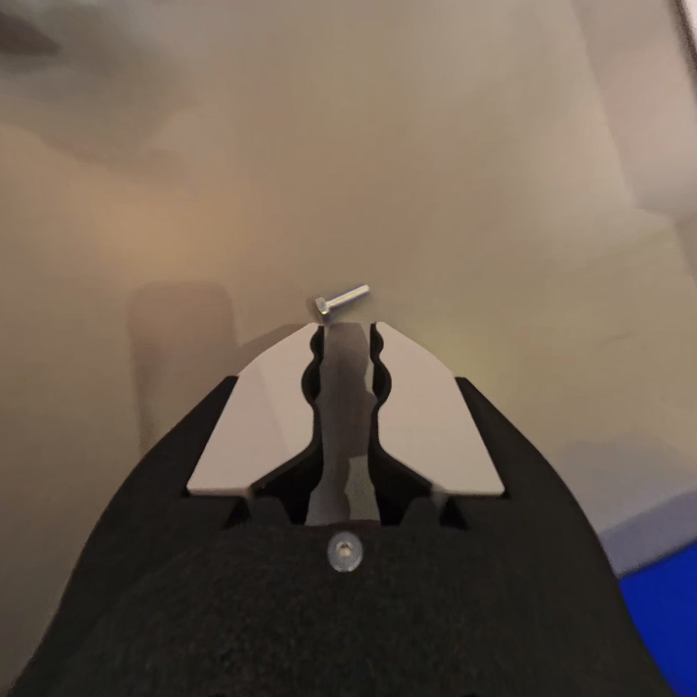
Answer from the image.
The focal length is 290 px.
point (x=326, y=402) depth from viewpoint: 16 centimetres
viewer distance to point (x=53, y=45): 15 centimetres
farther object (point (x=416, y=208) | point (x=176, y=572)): Point (x=416, y=208)
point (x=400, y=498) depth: 7 centimetres
